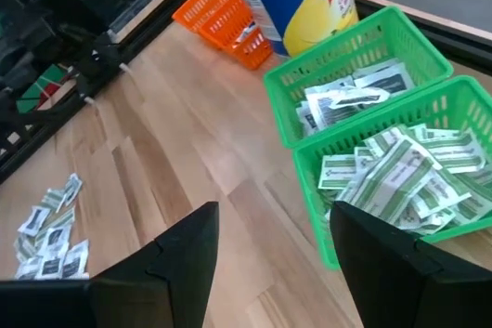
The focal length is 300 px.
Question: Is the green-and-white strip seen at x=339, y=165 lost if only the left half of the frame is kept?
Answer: Yes.

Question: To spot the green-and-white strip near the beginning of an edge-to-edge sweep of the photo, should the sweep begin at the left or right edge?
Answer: Right.

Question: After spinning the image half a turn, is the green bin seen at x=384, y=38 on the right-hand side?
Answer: No.

